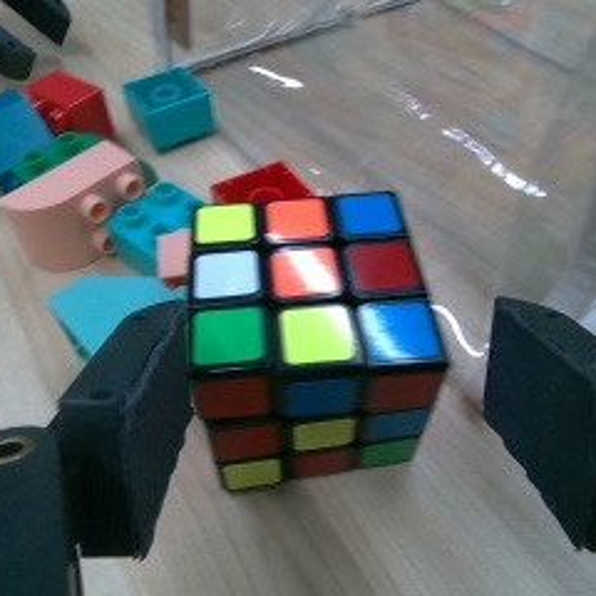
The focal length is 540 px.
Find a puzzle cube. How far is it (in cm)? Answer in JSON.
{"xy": [301, 329], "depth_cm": 12.3}
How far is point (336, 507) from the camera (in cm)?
15.0
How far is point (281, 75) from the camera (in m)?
0.300
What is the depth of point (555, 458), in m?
0.080
